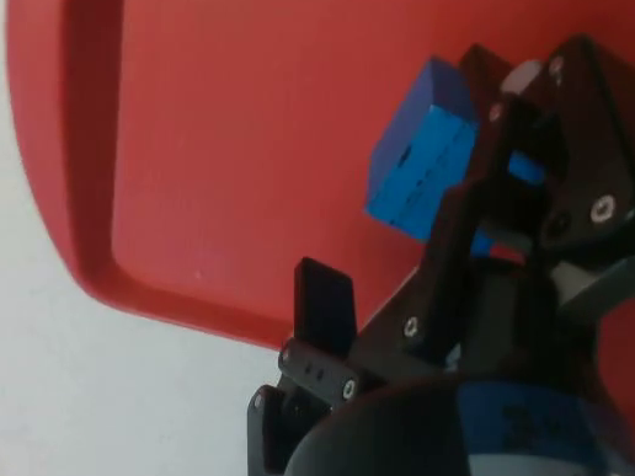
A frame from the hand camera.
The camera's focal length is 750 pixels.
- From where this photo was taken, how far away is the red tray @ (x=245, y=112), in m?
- Approximately 0.320 m
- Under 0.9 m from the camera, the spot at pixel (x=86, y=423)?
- Yes
